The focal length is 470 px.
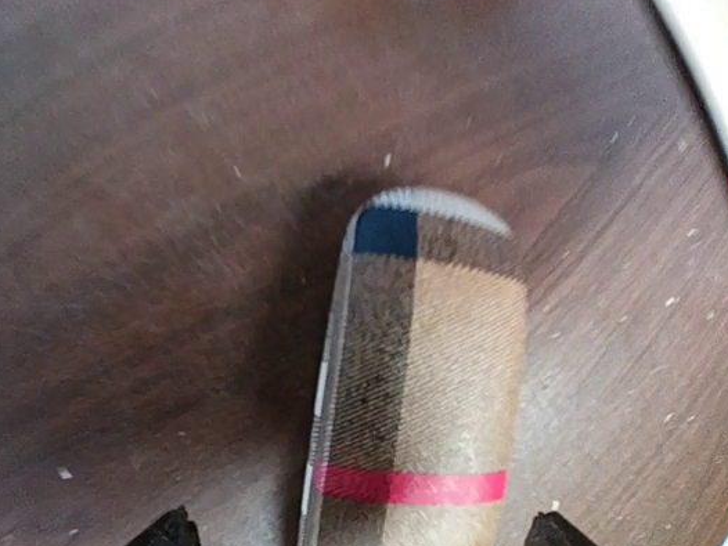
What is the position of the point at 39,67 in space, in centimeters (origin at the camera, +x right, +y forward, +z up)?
(-12.2, 13.6, 8.1)

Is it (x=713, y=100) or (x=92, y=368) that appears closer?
(x=92, y=368)

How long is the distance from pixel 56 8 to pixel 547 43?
22.7 cm

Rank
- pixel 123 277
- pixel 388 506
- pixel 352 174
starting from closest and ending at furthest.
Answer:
pixel 388 506 → pixel 123 277 → pixel 352 174

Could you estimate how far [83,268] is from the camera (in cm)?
13.5

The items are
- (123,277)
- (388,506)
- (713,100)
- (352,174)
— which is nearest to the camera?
(388,506)

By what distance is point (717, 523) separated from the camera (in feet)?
0.698

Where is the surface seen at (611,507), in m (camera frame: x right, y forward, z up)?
(0.121, 0.185, -0.113)

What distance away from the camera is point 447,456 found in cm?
12.2

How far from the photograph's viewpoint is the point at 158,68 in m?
0.150

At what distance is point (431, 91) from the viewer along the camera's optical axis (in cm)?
18.1

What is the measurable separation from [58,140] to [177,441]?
113 millimetres

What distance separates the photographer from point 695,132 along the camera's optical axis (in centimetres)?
24.1

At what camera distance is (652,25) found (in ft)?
0.804

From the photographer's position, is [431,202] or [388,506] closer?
[388,506]

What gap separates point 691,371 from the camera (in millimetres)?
212

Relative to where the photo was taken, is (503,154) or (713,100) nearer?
(503,154)

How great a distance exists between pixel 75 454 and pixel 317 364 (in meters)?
0.090

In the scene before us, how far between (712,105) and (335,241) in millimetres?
295

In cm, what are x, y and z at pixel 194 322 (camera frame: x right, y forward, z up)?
(-5.5, 14.4, -1.6)

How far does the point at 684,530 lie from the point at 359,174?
27.0 cm

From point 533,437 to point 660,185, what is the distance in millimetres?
156

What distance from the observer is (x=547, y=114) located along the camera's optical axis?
0.199 meters
